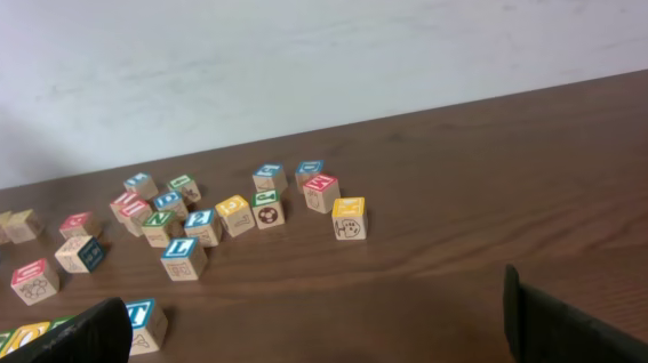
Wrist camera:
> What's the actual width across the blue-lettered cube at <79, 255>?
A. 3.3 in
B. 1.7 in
B
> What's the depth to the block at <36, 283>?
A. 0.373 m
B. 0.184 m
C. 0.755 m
A
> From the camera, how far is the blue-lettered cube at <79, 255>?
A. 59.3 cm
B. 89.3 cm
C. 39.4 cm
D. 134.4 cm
C
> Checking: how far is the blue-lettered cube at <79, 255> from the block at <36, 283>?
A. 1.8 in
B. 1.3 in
A
